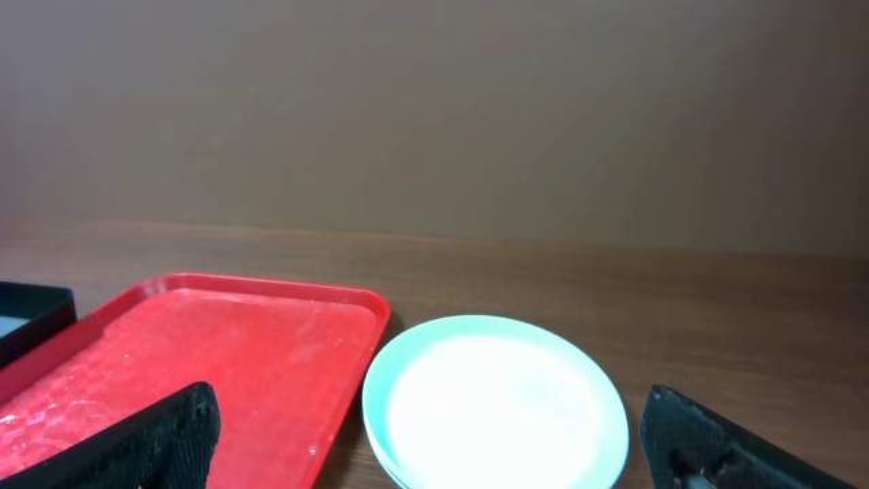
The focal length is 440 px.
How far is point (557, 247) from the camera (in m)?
0.594
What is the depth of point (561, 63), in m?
0.522
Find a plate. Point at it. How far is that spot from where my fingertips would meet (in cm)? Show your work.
Where the fingertips would meet: at (429, 404), depth ≈ 9.5 cm
Plate: at (493, 409), depth ≈ 32.6 cm
Forward = object depth − fingertip depth = 32.6 − 9.5 = 23.1 cm
Right of the fingertips ≈ 4.7 cm
Down from the fingertips ≈ 8.9 cm
Total distance = √(forward² + right² + down²) = √(23.1² + 4.7² + 8.9²) = 25.2 cm
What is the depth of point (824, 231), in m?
0.556
